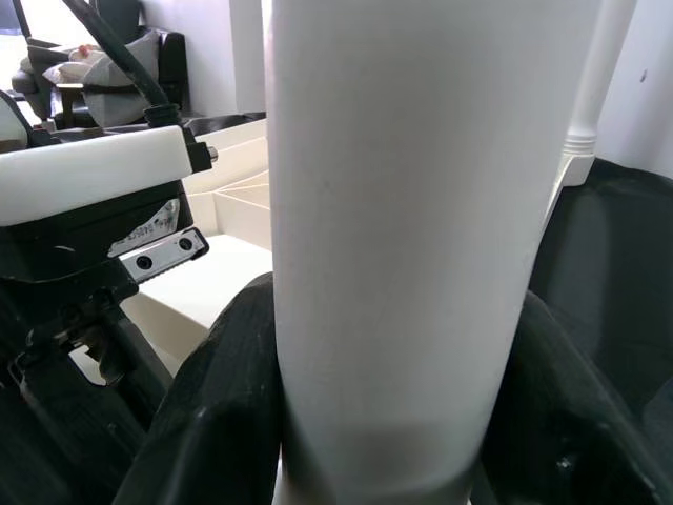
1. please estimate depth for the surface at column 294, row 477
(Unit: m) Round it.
0.07 m.
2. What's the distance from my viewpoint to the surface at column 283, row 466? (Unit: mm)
70 mm.
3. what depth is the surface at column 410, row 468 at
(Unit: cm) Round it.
6 cm.
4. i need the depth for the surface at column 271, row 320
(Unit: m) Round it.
0.07 m.
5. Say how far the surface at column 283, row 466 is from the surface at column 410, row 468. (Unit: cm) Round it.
2 cm.
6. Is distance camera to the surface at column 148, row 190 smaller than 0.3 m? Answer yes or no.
Yes.
